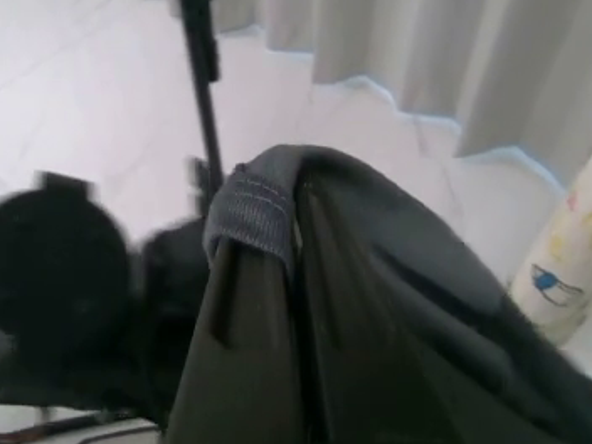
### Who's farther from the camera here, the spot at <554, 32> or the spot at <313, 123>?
the spot at <313, 123>

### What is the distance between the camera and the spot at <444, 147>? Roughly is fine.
about 1.3 m

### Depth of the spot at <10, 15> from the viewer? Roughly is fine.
about 1.6 m

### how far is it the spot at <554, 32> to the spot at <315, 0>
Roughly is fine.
about 0.5 m

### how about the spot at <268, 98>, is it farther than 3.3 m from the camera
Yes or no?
no

